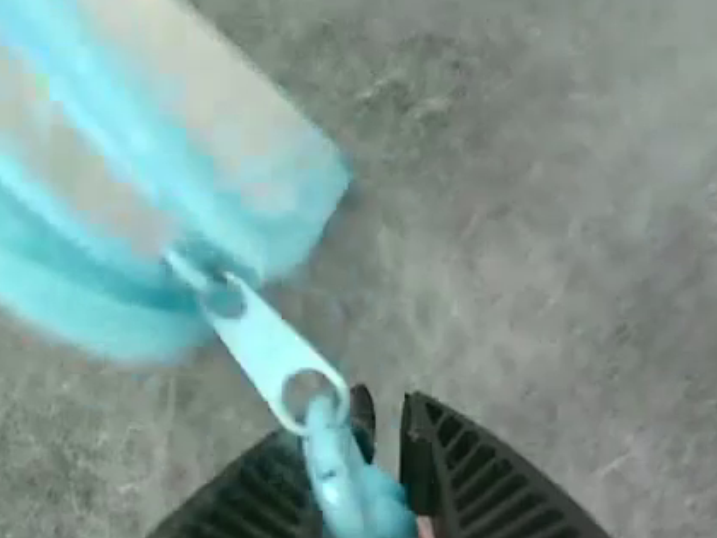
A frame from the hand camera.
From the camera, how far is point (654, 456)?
Around 295 millimeters.
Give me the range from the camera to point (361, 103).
Estimated at 297 millimeters.
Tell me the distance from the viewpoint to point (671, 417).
Roughly 297 millimeters.
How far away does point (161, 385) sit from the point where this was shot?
About 283 millimeters.
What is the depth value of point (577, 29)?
Point (577, 29) sits about 309 millimeters away.
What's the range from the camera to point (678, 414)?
The depth is 297 millimeters.
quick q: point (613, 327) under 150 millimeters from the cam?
No
